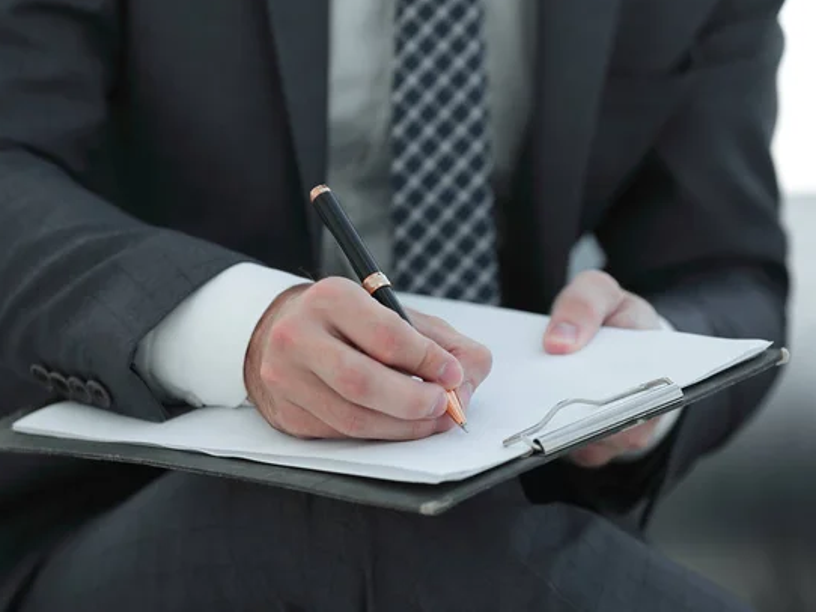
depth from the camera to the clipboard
33 inches
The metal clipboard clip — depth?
36 inches
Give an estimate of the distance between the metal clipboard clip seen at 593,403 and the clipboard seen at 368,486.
5 inches
